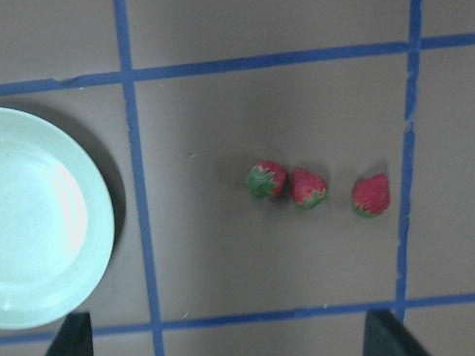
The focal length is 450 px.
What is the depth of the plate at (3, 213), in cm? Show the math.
Real size ≈ 19.9 cm
Edge pixels: (1, 108), (1, 328)
Apparent size = 328 - 108 = 220 px
Depth = focal length × real size / apparent size = 450 × 19.9 / 220 = 40.7 cm
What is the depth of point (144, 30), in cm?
37.2
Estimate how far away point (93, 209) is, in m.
0.400
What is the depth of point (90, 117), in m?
0.393
